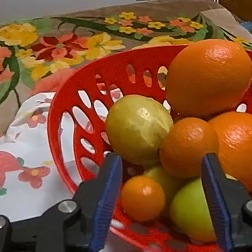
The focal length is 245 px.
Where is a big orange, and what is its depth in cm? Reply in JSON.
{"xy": [208, 77], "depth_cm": 21.7}
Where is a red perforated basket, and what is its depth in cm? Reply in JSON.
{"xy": [70, 119], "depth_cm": 20.3}
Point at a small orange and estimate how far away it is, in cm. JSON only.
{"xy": [143, 198], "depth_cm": 15.3}
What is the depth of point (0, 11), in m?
1.538
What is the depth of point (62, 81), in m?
0.759
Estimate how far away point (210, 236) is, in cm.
14.0
